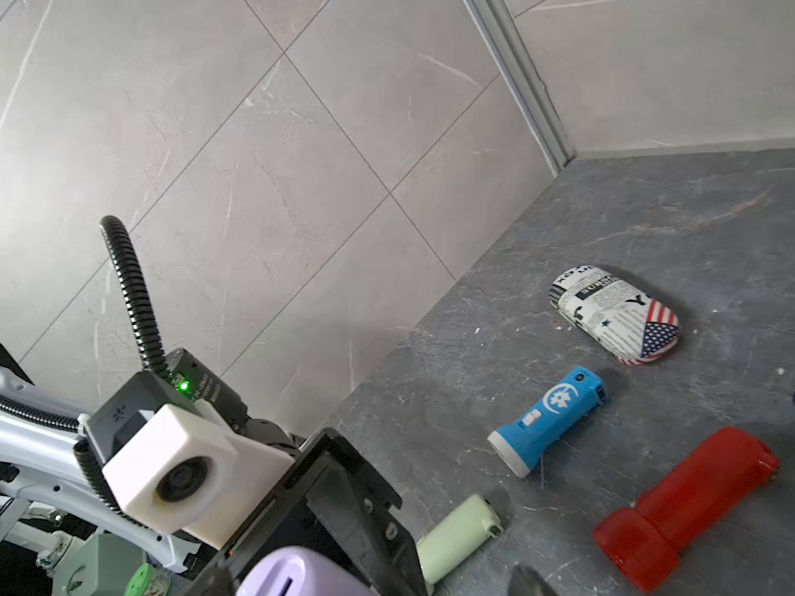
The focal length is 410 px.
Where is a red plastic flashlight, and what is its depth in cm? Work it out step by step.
Location: (643, 535)
Endpoints: (618, 566), (754, 437)
Span in the image = √((754 − 618)² + (566 − 437)²) = 187 px
Actual span ≈ 11.8 cm
Depth = focal length × actual span ÷ span in the image = 410 × 11.8 ÷ 187 = 25.9 cm
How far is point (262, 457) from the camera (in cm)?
18.6
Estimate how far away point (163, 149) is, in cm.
60.0
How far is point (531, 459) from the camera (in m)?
0.379
